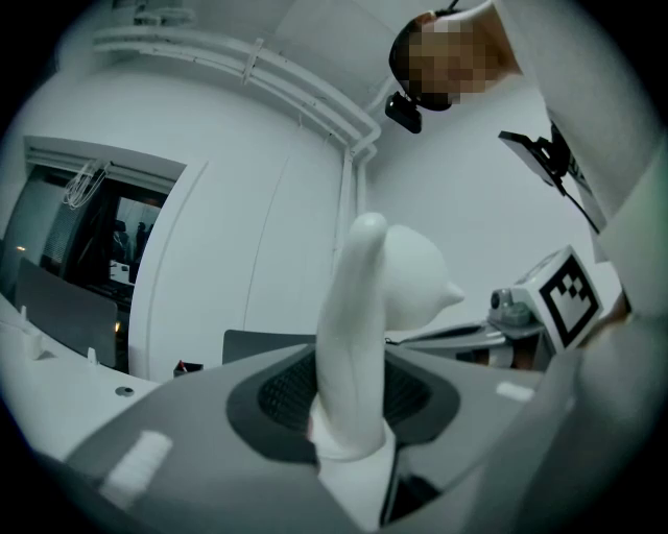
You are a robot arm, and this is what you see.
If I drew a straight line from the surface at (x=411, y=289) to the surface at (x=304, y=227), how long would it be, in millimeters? About 1000 millimeters
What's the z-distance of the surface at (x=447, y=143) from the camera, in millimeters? About 968 millimeters
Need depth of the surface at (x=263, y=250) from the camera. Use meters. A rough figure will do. About 0.83 meters
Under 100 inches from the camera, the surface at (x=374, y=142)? Yes
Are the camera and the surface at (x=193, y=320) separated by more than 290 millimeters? Yes
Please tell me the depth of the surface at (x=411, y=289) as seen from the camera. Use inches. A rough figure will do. About 4 inches
